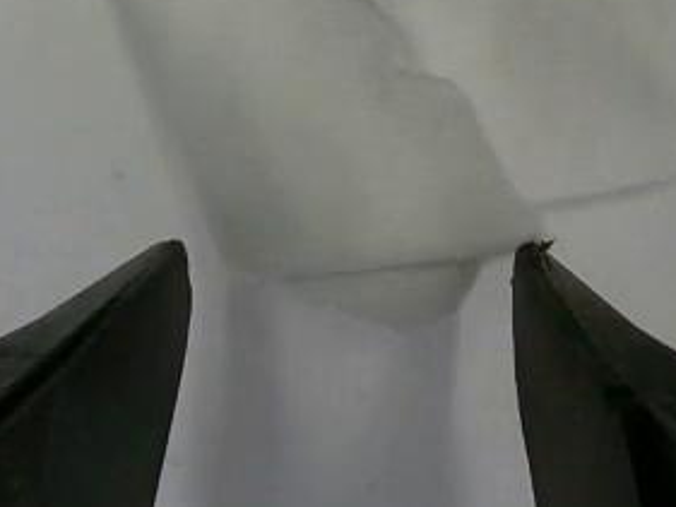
From the camera's point of view, which is nearer: pixel x=528, y=279 or pixel x=588, y=75?
Answer: Pixel x=528, y=279.
What distance is there between pixel x=528, y=279 and pixel x=537, y=61?
Answer: 2.2 in.
pixel x=289, y=87 vs pixel x=405, y=373, which is further away
Answer: Pixel x=405, y=373.
Need depth of pixel x=537, y=61 from the camera.
Answer: 6.8 in.
From this vantage point, how far off is pixel x=552, y=133?
Answer: 7.1 in.
Give me the depth of pixel x=376, y=306.
Answer: 7.6 in.
